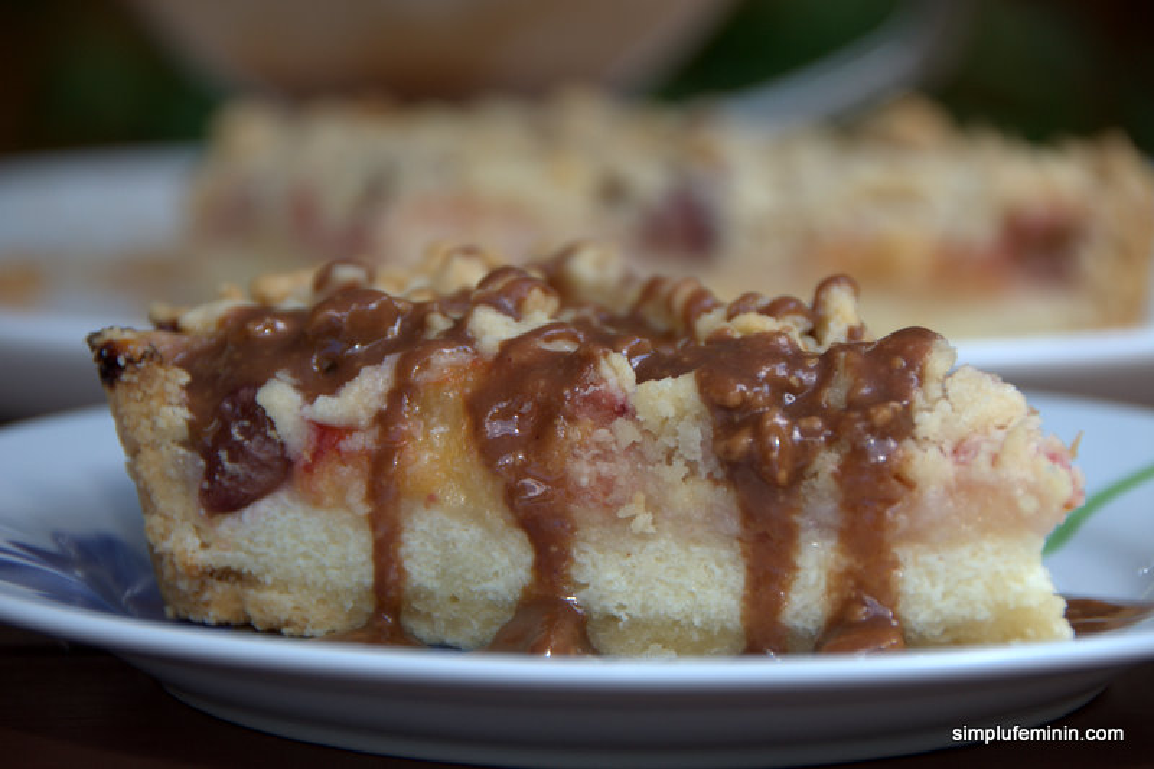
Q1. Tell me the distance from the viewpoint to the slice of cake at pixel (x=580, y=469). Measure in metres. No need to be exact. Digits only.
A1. 0.25

